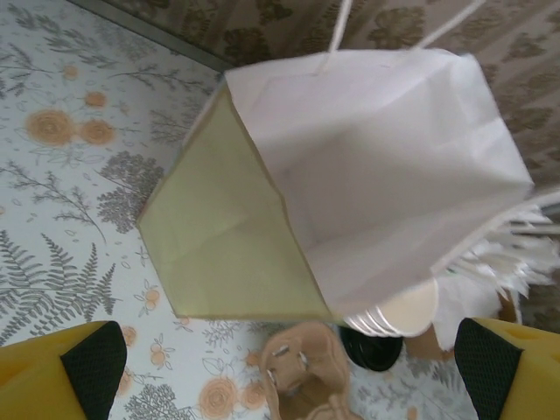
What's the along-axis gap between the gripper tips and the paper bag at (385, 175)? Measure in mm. 260 mm
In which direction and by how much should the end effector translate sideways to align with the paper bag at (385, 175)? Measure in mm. 102 mm right
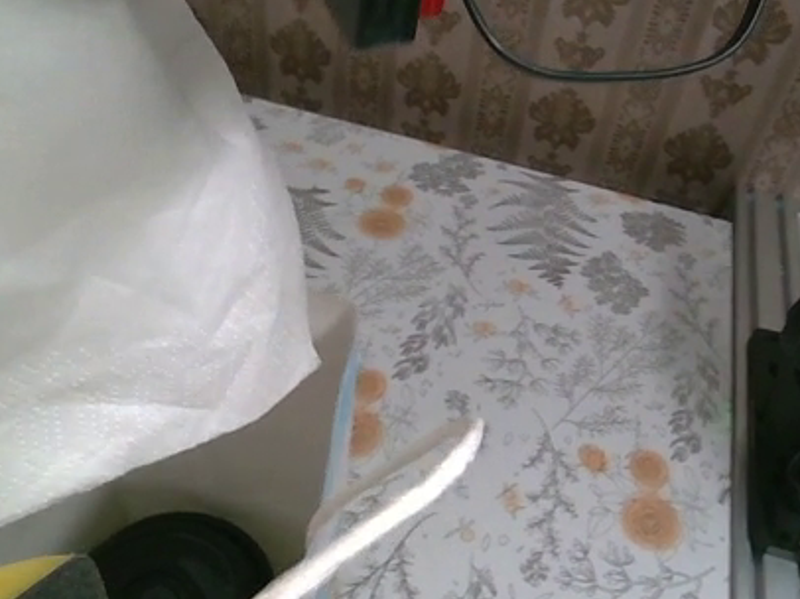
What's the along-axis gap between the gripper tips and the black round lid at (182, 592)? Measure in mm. 152 mm
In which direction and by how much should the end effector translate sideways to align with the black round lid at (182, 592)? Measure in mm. 114 mm left
